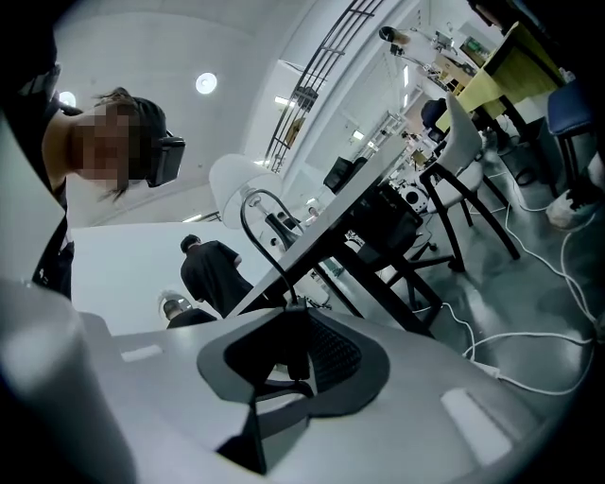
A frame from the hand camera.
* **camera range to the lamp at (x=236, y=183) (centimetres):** 31
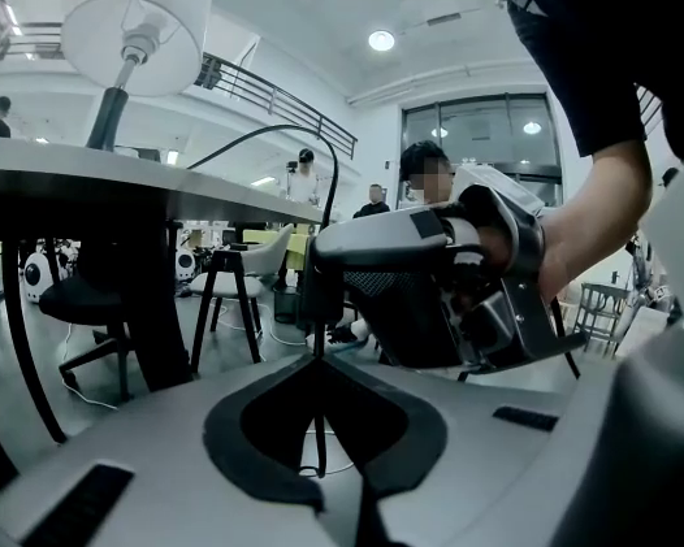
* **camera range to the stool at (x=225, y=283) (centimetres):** 80
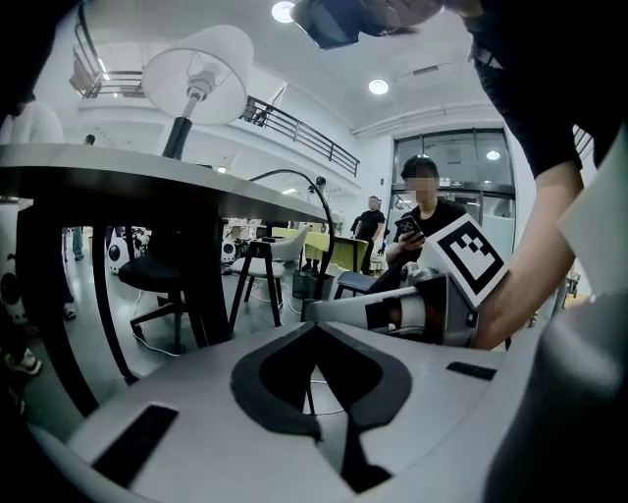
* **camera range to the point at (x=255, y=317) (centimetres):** 110
